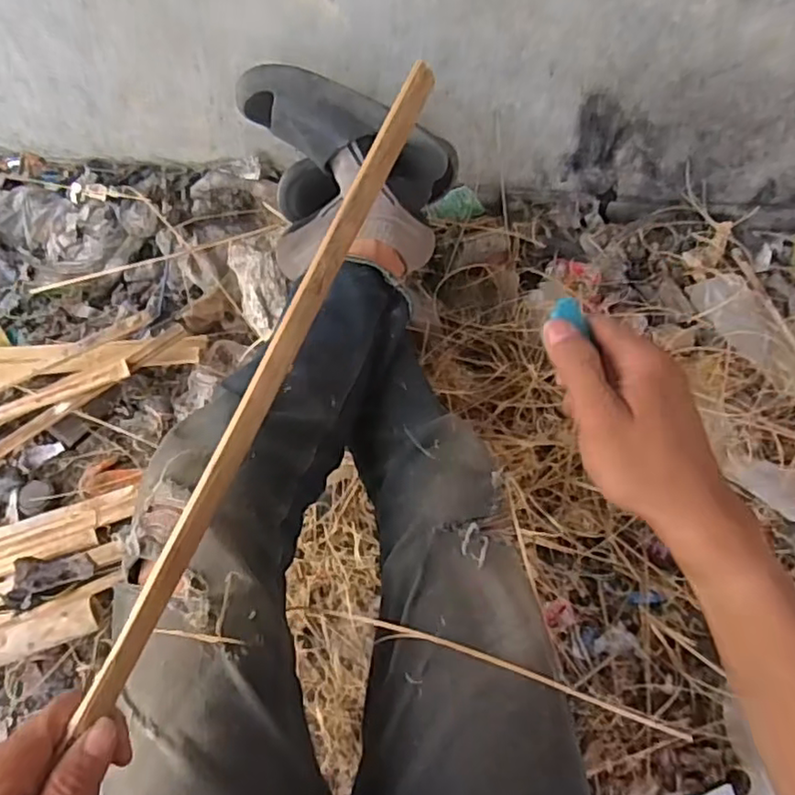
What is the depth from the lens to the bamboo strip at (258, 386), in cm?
34.9
